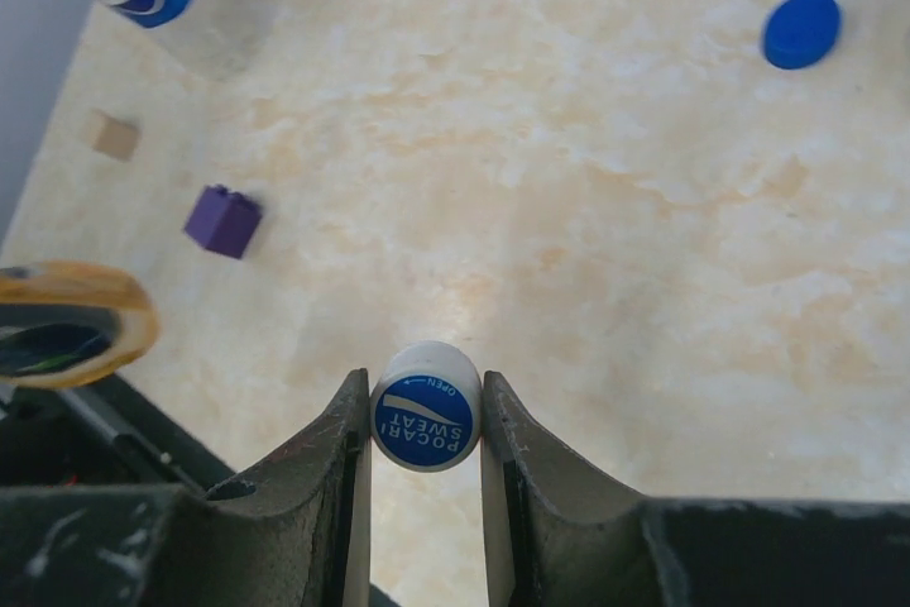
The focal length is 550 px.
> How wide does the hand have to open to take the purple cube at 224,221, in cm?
4.3 centimetres
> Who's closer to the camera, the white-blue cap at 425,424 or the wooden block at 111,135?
the white-blue cap
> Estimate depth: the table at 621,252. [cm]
27.4 centimetres
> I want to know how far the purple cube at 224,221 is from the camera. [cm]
37.6 centimetres
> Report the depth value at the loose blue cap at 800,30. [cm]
24.1 centimetres
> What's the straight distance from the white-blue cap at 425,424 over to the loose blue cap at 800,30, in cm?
24.7 centimetres
